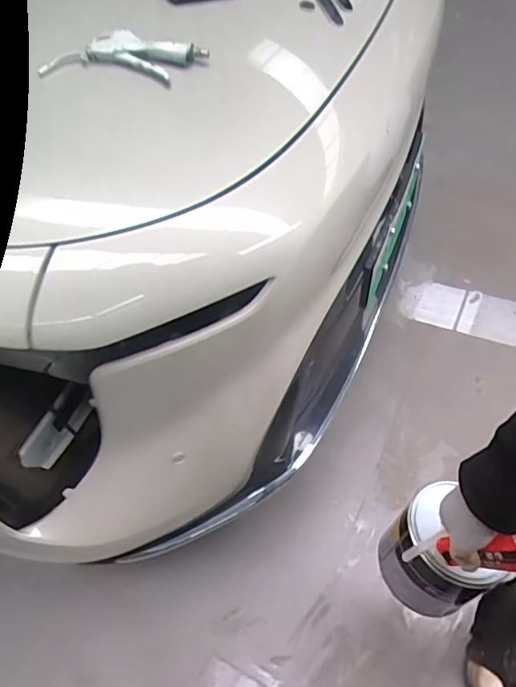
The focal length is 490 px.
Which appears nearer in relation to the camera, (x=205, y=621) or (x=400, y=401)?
(x=205, y=621)

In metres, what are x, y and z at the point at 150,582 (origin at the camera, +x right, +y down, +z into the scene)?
(-0.259, 0.575, 1.181)

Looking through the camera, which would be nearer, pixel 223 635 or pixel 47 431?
pixel 47 431

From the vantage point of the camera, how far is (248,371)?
2.869ft

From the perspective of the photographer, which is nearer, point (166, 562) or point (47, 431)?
point (47, 431)

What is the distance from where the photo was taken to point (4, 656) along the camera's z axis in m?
1.11

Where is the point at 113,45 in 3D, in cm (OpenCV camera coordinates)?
(-20.1, -41.5, 68.3)

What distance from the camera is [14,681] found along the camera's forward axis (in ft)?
3.60

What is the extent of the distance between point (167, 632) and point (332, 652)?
380 millimetres

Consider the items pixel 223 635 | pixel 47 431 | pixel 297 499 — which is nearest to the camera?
pixel 47 431

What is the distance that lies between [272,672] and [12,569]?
0.65 meters

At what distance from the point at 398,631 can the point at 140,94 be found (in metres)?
1.40

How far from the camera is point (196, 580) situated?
3.918ft

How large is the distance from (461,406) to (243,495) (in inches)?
27.60

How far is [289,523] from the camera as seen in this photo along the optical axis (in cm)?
126.9

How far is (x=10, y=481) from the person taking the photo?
939 mm

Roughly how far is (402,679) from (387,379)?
712 mm

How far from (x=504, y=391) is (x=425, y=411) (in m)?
0.23

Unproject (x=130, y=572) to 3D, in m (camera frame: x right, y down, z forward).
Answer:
(-0.308, 0.551, 1.183)

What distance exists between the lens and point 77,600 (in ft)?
3.79

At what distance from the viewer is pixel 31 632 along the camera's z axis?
1133 millimetres

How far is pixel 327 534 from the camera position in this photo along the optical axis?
1246mm

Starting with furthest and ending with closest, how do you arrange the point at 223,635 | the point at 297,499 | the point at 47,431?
the point at 297,499, the point at 223,635, the point at 47,431
